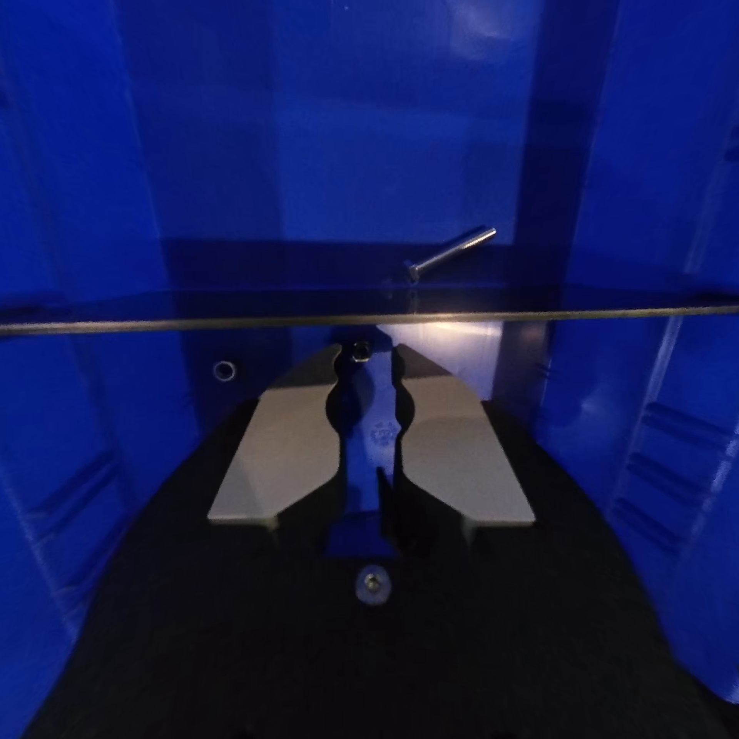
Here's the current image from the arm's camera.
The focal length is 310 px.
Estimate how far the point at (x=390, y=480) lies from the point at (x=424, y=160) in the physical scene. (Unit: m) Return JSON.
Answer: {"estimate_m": 0.159}
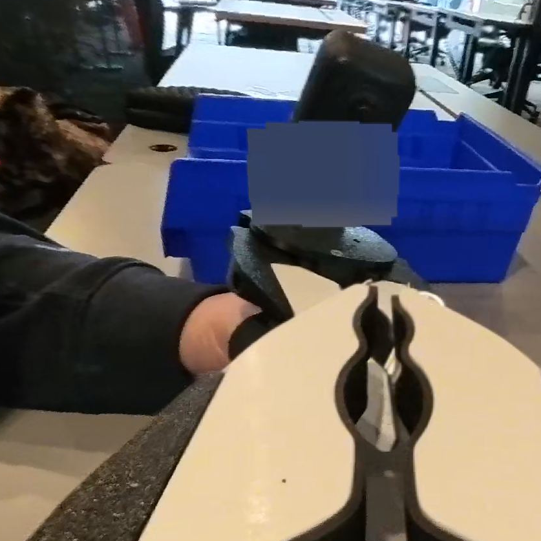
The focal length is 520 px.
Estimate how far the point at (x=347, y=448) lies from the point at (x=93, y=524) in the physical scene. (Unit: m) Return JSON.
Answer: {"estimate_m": 0.035}
